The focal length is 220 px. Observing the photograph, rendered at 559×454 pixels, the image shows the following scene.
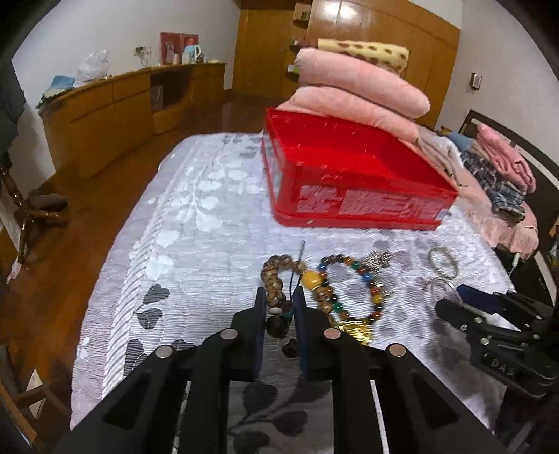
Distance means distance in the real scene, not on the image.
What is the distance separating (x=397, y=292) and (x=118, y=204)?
1.212 m

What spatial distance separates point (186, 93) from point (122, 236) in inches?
86.14

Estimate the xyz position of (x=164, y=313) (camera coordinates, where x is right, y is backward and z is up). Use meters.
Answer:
(-0.082, -0.130, -0.054)

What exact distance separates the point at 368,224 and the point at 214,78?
8.649 ft

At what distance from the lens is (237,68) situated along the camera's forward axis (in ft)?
9.456

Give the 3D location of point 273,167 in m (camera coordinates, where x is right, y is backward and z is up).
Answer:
(-0.007, -0.223, 0.076)

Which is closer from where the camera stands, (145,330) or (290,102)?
(145,330)

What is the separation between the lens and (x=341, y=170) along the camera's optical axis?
0.559ft

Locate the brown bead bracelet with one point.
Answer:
[276,276]

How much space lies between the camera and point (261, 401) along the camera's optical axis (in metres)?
0.101

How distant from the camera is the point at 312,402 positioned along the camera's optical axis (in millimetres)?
103

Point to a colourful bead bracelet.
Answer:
[353, 286]

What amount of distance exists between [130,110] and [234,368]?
171.3cm

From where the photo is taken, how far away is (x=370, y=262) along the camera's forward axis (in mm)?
189

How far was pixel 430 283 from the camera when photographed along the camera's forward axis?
184 mm

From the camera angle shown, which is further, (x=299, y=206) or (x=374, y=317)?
(x=299, y=206)

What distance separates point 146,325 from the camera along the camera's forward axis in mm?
120

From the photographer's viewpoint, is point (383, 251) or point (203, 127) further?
point (203, 127)

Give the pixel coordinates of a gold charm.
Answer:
[356, 332]

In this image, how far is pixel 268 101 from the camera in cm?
292.9
